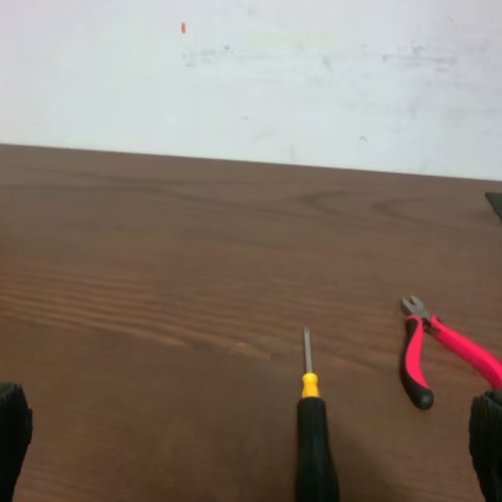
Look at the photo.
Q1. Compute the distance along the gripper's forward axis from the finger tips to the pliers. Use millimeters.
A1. 222 millimetres.

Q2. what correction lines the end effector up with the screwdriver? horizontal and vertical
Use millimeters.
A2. Right 37 millimetres, then down 145 millimetres.

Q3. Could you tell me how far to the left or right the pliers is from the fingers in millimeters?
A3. Right 134 millimetres.

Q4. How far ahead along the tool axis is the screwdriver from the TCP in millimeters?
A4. 93 millimetres.

